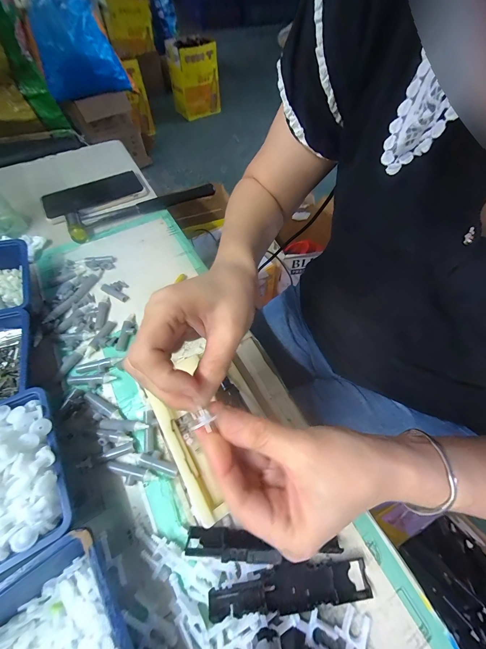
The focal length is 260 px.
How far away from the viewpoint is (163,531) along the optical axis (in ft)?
0.703

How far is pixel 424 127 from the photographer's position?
14.9 centimetres

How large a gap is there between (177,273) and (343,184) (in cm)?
23.3

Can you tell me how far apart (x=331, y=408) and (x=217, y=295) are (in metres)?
0.215

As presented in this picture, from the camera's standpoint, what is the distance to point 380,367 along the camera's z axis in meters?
0.309

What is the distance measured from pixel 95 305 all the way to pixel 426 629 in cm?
43.0

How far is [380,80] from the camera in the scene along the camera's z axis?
6.44 inches

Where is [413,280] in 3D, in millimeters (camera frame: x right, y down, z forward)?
(135, -35, 204)

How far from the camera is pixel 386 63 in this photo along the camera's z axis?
0.156 meters

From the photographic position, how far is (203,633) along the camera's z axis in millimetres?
177

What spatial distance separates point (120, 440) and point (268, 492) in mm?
162

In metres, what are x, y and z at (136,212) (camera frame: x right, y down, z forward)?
(-0.170, -0.179, 0.413)

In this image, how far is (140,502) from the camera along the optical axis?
0.734ft

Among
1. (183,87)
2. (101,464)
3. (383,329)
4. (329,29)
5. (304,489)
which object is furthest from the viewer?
(183,87)

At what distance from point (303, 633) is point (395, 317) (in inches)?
10.08

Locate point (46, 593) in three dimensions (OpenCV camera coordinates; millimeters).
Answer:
(-140, 191, 183)

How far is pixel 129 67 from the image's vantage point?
1582mm

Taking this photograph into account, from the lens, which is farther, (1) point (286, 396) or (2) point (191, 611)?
(1) point (286, 396)

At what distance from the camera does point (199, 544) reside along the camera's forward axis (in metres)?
0.203

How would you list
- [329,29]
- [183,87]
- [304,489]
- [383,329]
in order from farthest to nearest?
[183,87] > [383,329] > [329,29] > [304,489]

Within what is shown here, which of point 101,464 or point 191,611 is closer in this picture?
point 191,611

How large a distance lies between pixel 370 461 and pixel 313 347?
0.239 meters

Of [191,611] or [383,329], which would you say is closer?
[191,611]
